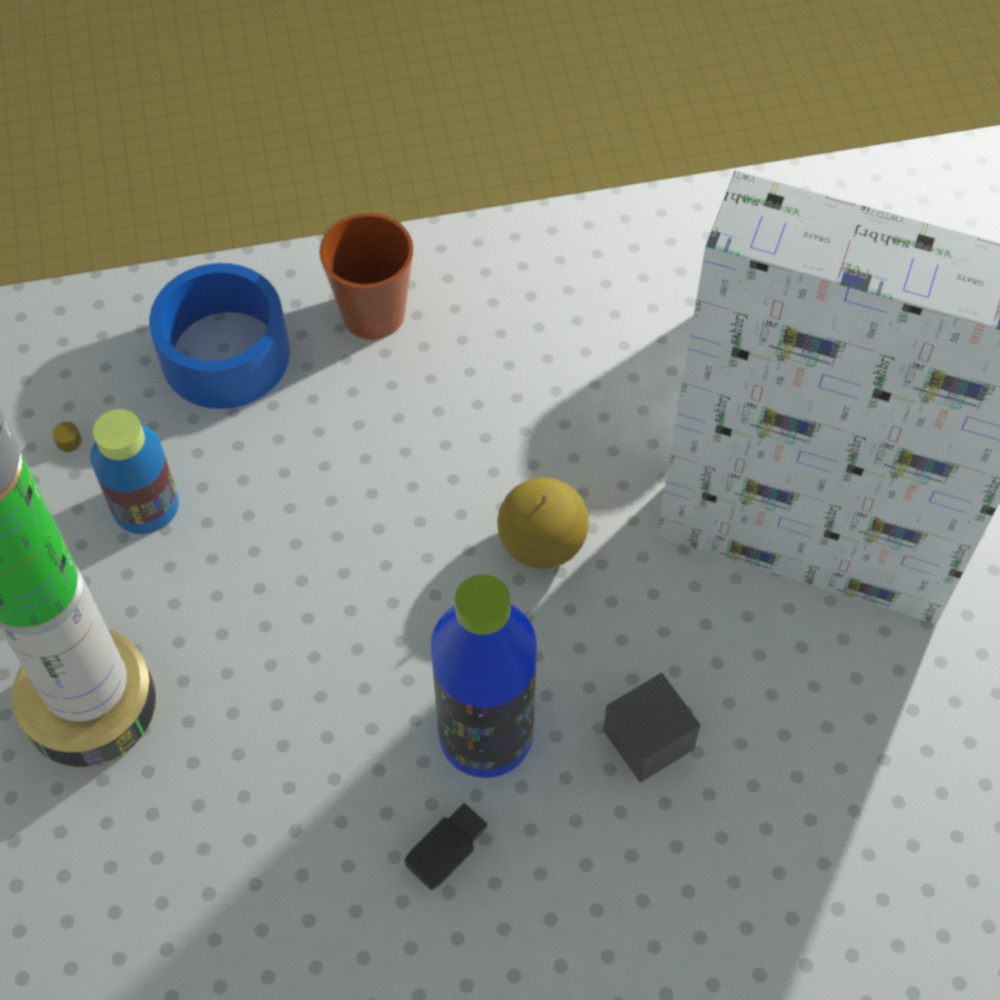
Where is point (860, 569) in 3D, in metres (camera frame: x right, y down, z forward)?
(0.232, 0.045, 1.077)

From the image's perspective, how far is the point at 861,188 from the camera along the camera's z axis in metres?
1.286

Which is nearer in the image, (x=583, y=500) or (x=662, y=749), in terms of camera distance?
(x=662, y=749)

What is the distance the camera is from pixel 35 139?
248.7 cm

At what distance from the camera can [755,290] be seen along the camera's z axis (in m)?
0.878

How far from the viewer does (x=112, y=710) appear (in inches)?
40.76

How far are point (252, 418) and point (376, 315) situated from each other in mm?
114

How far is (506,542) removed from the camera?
109.6cm

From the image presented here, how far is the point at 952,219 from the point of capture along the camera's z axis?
127.1 cm

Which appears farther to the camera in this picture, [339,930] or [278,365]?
[278,365]

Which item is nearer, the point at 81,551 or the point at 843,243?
the point at 843,243

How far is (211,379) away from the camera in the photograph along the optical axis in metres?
1.155

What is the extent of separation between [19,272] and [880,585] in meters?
1.624

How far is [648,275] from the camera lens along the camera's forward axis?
4.085 ft

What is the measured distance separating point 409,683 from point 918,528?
1.100ft

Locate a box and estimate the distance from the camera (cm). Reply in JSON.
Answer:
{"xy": [839, 397], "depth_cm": 93.1}

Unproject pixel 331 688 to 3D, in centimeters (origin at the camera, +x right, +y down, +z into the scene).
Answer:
(-10.9, 12.2, 108.0)

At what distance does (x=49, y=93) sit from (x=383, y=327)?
153.9cm
